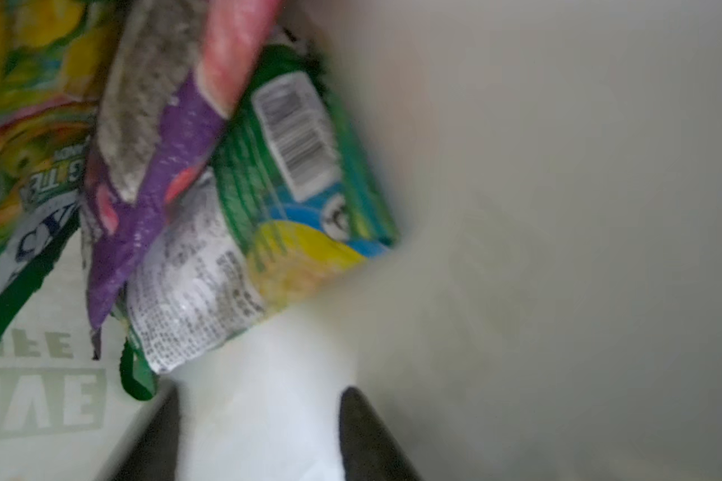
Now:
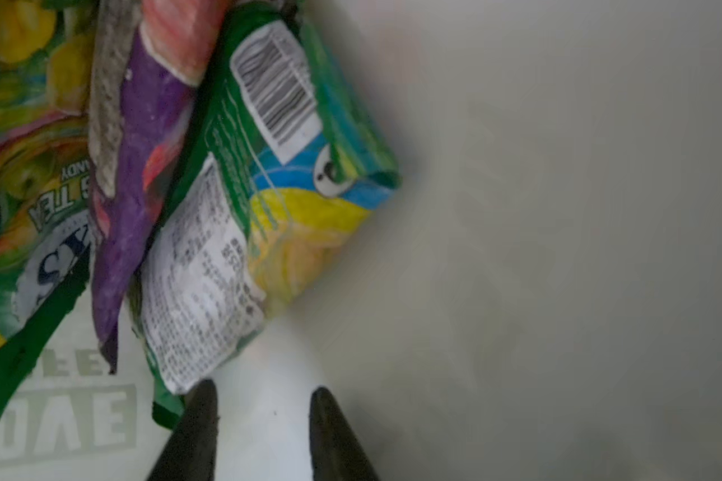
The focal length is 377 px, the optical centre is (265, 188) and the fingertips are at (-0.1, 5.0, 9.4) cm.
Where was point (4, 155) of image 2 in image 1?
[8, 134]
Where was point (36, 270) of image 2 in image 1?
[15, 247]
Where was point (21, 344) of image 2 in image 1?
out of view
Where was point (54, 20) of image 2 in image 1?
[80, 12]
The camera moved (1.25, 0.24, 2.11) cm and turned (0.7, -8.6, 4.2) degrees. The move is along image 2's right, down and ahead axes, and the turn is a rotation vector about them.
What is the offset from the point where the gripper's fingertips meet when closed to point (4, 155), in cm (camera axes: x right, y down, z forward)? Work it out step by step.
Match in image 1: (8, 134)
Lens distortion: small
Without the rotation = (8, 134) rotated by (-0.7, 8.6, -4.2) degrees = (81, 158)
Parallax in x = 81 - 4 = 77 px
Pixels from centre = 81 - 265 = -184 px
Depth = (focal length · move right - pixels from centre · move ahead) / parallax = (377 · 1.25 - (-184) · 2.11) / 77 = (471.25 - (-388.24)) / 77 = 859.49 / 77 = 11.2 cm
Right of the camera = (x - centre x) · depth / focal length = (4 - 265) · 11.2 / 377 = -7.8 cm
Down from the camera = (y - centre y) · depth / focal length = (155 - 188) · 11.2 / 377 = -1.0 cm
Offset = (right, down, depth) - fingertips = (-7.8, -1.0, 11.2) - (-0.1, 5.0, 9.4) = (-7.7, -6.0, 1.8) cm
Would closing now pinch that exact spot? no
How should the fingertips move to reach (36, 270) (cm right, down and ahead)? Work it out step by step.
Match in image 1: (15, 247)
Lens distortion: small
Without the rotation = (15, 247) rotated by (-0.7, 8.6, -4.2) degrees = (94, 262)
Parallax in x = 94 - 36 = 58 px
Pixels from centre = 94 - 265 = -171 px
Depth = (focal length · move right - pixels from centre · move ahead) / parallax = (377 · 1.25 - (-171) · 2.11) / 58 = (471.25 - (-360.81)) / 58 = 832.06 / 58 = 14.3 cm
Right of the camera ≈ -8.7 cm
Down from the camera ≈ 2.9 cm
Offset = (right, down, depth) - fingertips = (-8.7, 2.9, 14.3) - (-0.1, 5.0, 9.4) = (-8.6, -2.1, 4.9) cm
Would closing now pinch that exact spot? no
